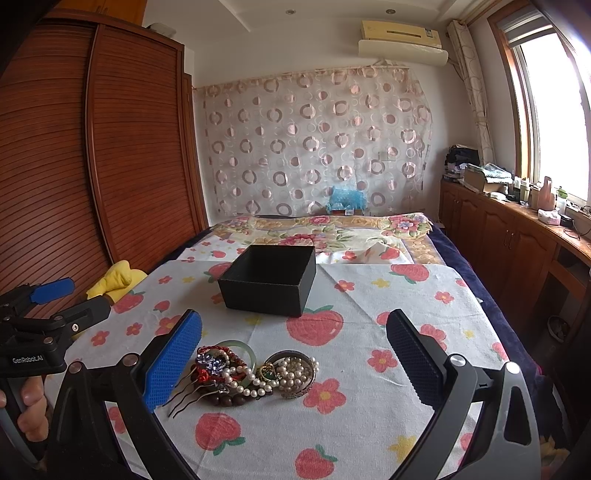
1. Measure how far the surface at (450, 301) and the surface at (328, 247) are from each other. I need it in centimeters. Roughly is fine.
approx. 88 centimeters
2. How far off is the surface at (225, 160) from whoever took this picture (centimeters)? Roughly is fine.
approx. 216 centimeters
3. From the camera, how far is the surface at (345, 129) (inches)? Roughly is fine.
approx. 73 inches
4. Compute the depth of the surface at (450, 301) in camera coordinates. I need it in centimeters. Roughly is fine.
approx. 30 centimeters
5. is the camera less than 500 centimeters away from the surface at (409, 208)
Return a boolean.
true
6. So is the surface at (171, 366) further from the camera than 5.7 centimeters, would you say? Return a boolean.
true
